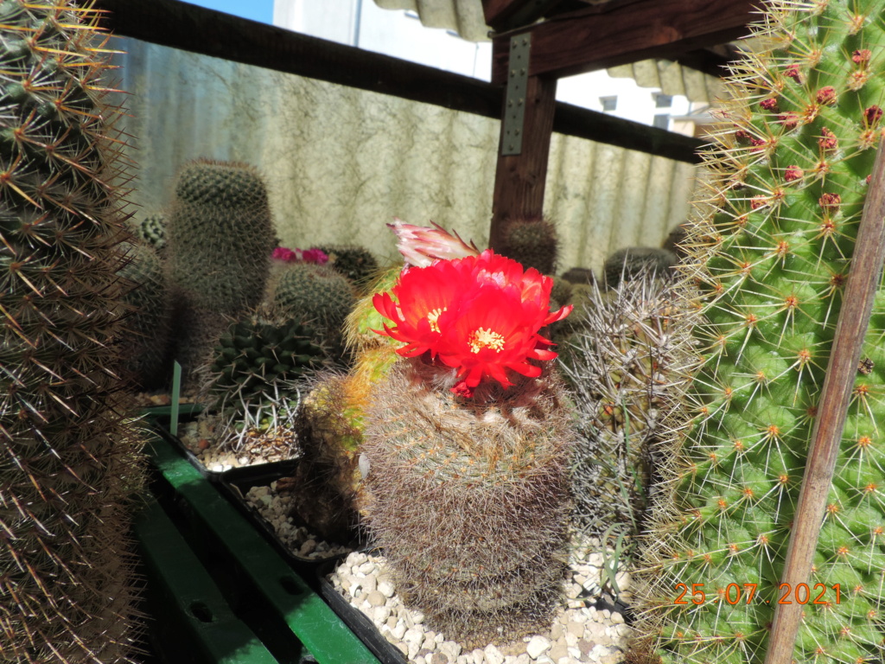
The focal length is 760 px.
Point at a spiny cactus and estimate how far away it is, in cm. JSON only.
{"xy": [471, 448], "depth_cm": 37.6}
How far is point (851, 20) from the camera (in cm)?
30.0
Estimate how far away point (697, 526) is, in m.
0.35
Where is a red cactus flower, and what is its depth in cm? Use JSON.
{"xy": [474, 317], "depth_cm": 37.5}
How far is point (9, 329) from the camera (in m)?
0.30
